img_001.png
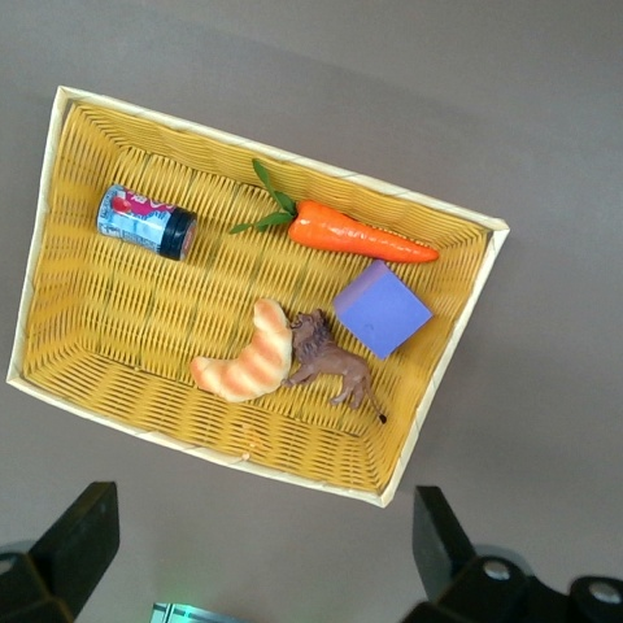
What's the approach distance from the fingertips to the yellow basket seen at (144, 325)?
35.6 cm
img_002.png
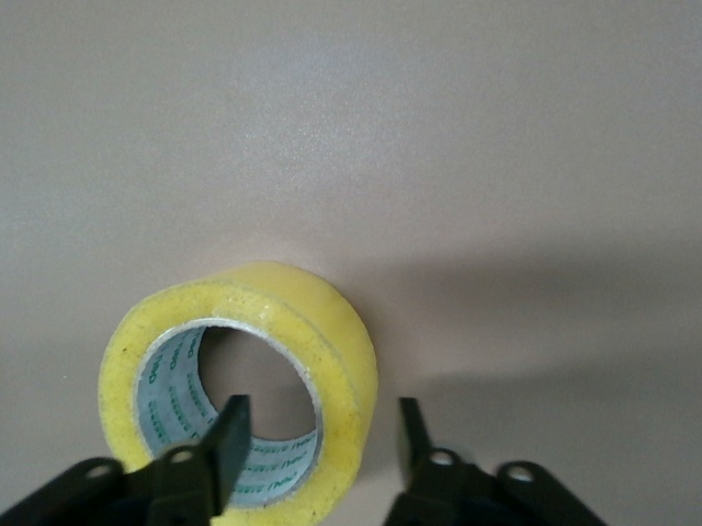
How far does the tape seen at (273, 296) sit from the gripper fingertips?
5.2 cm
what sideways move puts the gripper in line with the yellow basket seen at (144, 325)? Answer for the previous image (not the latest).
left 15.0 cm
